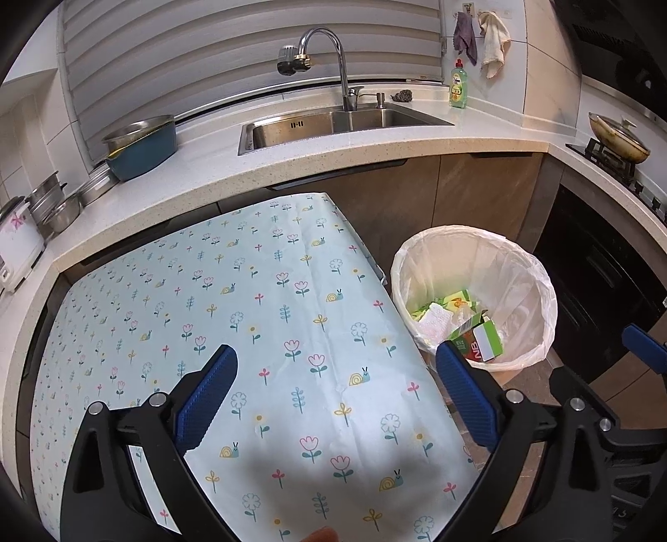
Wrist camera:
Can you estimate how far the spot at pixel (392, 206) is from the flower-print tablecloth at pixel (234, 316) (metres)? Approx. 0.454 metres.
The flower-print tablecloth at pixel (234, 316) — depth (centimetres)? Approx. 27.5 centimetres.
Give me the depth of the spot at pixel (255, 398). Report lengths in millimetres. Approx. 206 millimetres.
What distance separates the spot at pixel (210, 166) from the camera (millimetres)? Approx. 478 millimetres.
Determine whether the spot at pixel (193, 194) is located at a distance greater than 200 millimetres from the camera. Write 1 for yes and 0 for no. 1
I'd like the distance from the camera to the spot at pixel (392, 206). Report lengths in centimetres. Approx. 59.1 centimetres.
